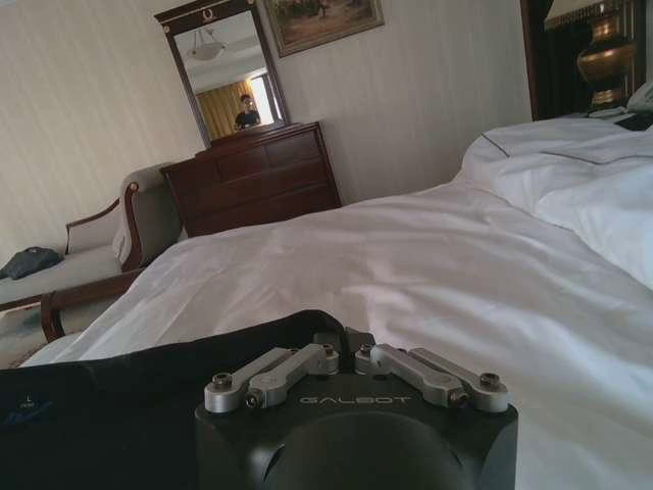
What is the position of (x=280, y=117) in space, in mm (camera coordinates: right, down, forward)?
(-321, -990, 3030)

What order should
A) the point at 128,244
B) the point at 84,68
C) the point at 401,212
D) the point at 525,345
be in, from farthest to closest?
1. the point at 84,68
2. the point at 128,244
3. the point at 401,212
4. the point at 525,345

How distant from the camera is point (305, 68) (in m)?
2.988

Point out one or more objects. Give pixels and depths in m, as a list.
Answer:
- dark wooden dresser [256, 179]: 2.798 m

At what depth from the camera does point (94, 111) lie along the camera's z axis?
3129mm

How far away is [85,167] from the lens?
10.758ft

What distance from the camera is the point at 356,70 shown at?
9.774ft

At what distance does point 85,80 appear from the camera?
10.017 ft

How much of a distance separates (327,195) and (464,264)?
219.0cm

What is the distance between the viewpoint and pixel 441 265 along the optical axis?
68.1 cm

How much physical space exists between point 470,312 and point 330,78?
2.836m

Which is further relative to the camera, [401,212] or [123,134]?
[123,134]

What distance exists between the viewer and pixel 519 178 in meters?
0.820

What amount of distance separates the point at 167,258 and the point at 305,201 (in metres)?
1.635

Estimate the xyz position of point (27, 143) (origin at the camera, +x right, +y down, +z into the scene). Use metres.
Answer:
(-2.410, -0.856, 3.227)

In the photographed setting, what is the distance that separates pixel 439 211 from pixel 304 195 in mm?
1867

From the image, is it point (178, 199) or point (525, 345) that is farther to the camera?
point (178, 199)

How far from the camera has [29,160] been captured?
3.270m
